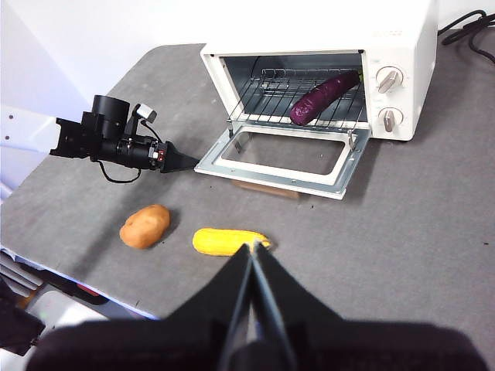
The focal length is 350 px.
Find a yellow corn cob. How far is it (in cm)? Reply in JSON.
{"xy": [228, 241], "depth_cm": 54.9}
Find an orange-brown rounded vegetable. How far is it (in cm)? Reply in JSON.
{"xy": [145, 225], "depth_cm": 61.0}
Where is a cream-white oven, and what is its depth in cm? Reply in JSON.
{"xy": [403, 38], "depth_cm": 46.4}
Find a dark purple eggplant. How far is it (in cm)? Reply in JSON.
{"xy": [322, 97], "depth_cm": 57.5}
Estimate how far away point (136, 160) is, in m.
0.642
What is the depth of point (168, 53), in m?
1.107
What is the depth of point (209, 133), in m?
0.794
